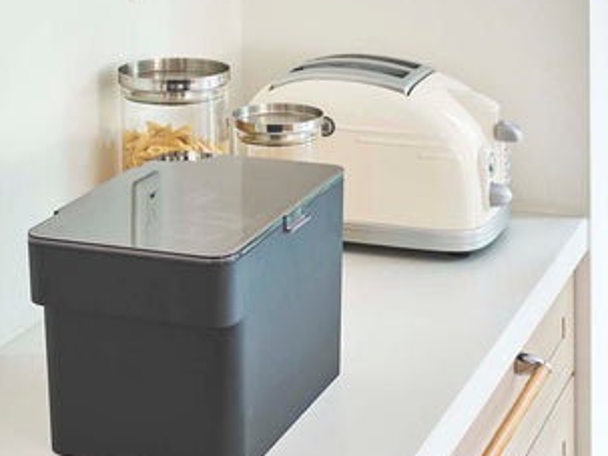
### Is it the container lid at [189, 205] or the glass storage jar at [173, 109] that's closer to the camera?
the container lid

### Given the stainless steel jar lid at [173, 81] and the dark gray pet food container, return the one farther from the camera.
the stainless steel jar lid

### Where along the depth axis is the point at [570, 366], counting from the camera?
2.59 metres

### depth from camera for the cream toaster
2.43 metres

